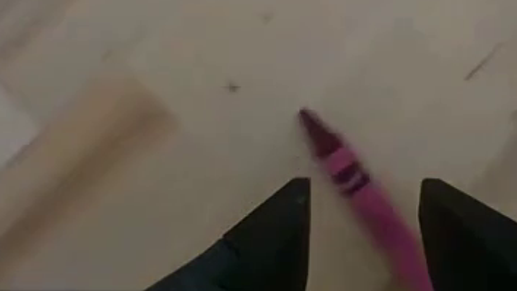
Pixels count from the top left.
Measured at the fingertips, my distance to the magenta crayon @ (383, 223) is 0.8 in.
